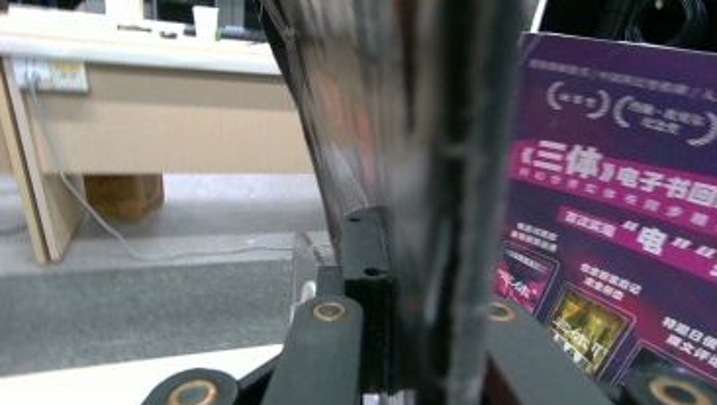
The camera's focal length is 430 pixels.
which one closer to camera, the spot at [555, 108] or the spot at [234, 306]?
the spot at [555, 108]
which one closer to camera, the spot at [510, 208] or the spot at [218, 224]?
the spot at [510, 208]
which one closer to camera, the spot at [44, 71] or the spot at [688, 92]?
the spot at [688, 92]
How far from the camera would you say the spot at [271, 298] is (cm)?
140.4 cm
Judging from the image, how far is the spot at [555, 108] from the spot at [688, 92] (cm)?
5.8 cm
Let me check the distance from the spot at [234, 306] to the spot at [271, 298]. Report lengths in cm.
12.5 cm
